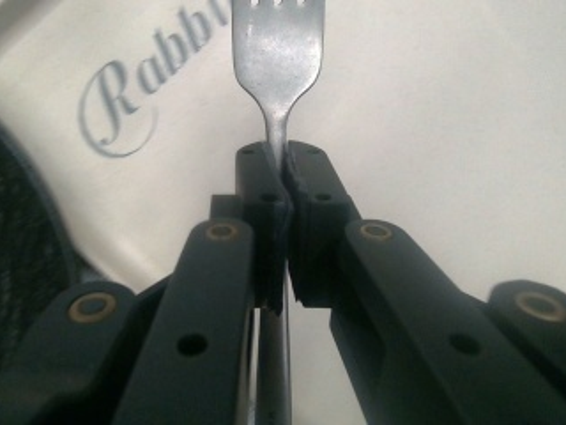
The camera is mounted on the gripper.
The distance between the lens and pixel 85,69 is 14.2 cm.
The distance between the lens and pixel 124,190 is 14.6 cm.
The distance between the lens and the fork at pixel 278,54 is 11.7 cm.
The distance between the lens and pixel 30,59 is 13.6 cm.
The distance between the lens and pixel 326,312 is 16.6 cm.
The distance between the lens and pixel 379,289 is 6.6 cm.
